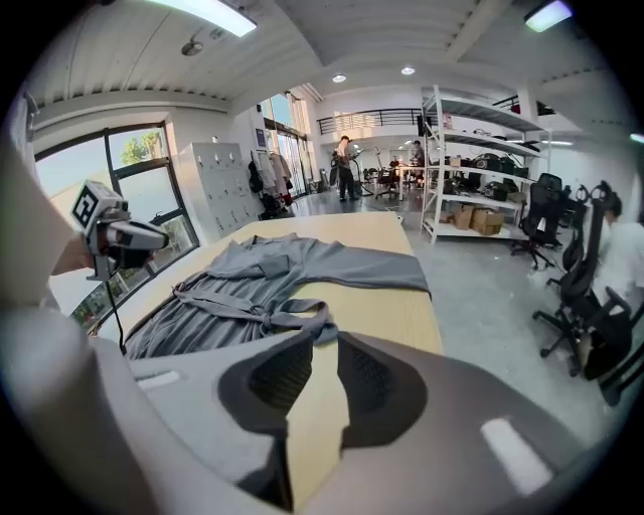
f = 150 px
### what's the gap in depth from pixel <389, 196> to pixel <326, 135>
2.49 m

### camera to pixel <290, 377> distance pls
0.08 m

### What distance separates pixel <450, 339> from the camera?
0.77 m

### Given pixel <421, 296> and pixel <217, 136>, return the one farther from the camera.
pixel <217, 136>

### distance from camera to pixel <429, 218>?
2.17 m

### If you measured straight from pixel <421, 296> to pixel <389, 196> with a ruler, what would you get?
4.02 m

